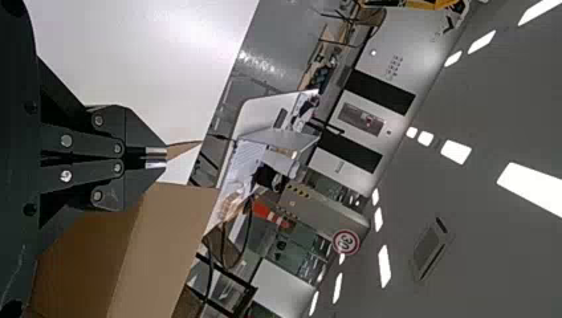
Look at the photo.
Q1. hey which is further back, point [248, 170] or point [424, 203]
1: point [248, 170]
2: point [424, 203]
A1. 2

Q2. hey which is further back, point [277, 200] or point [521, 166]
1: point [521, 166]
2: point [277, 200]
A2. 2

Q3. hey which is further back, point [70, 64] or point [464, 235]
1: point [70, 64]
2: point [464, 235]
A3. 2

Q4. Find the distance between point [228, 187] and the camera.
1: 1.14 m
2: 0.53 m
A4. 1

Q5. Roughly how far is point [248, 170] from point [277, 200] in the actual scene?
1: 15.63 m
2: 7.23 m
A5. 2

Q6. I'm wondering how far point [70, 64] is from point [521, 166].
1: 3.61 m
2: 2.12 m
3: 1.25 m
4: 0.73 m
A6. 1

